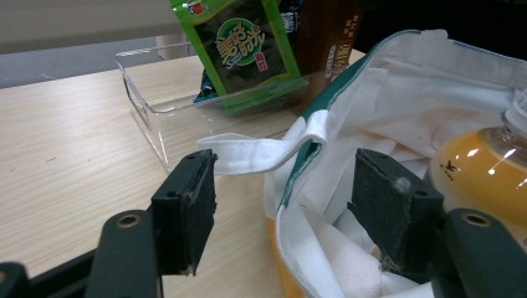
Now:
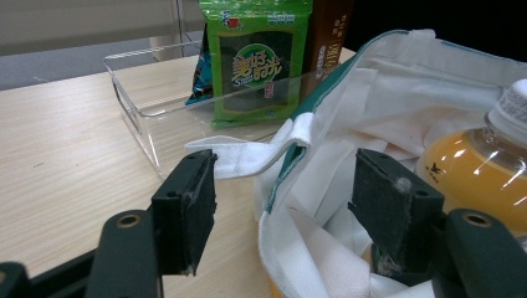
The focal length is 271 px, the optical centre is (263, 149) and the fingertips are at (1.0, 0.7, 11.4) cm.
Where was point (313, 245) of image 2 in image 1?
[325, 241]
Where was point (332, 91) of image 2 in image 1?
[346, 89]
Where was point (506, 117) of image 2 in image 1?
[524, 115]
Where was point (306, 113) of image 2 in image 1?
[320, 111]
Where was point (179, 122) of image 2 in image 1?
[188, 119]
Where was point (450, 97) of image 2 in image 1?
[461, 98]
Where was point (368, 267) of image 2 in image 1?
[378, 264]
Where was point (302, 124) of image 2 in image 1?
[317, 121]
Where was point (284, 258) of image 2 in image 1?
[298, 253]
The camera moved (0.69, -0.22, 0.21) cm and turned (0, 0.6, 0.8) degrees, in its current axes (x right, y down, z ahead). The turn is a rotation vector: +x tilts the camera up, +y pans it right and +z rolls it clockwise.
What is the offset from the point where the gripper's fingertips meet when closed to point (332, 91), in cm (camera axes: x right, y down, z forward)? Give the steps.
Match in image 1: (346, 89)
Lens distortion: small
Corrected for the turn = (346, 89) rotated by (0, -0.6, -0.8) degrees = (342, 88)
Parallax in x = 342 - 332 = 10 px
Pixels from centre = 342 - 263 = 79 px
Depth = (focal length · move right - pixels from centre · move ahead) / parallax = (271 · 0.69 - 79 · 0.21) / 10 = (186.99 - 16.59) / 10 = 170.4 / 10 = 17.0 cm
Right of the camera = (x - centre x) · depth / focal length = (332 - 263) · 17.0 / 271 = 4.3 cm
Down from the camera = (y - centre y) · depth / focal length = (91 - 149) · 17.0 / 271 = -3.6 cm
Offset = (right, down, depth) - fingertips = (4.3, -3.6, 17.0) - (1.0, 0.7, 11.4) = (3.3, -4.3, 5.6) cm
Would the fingertips close on that exact spot? no
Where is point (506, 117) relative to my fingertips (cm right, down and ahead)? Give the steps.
Match in image 1: (524, 115)
Lens distortion: small
Corrected for the turn = (524, 115) rotated by (0, -0.6, -0.8) degrees = (518, 112)
Parallax in x = 518 - 506 = 12 px
Pixels from centre = 518 - 263 = 255 px
Depth = (focal length · move right - pixels from centre · move ahead) / parallax = (271 · 0.69 - 255 · 0.21) / 12 = (186.99 - 53.55) / 12 = 133.44 / 12 = 11.1 cm
Right of the camera = (x - centre x) · depth / focal length = (506 - 263) · 11.1 / 271 = 10.0 cm
Down from the camera = (y - centre y) · depth / focal length = (117 - 149) · 11.1 / 271 = -1.3 cm
Offset = (right, down, depth) - fingertips = (10.0, -1.3, 11.1) - (1.0, 0.7, 11.4) = (9.0, -2.0, -0.3) cm
Would the fingertips close on that exact spot? no
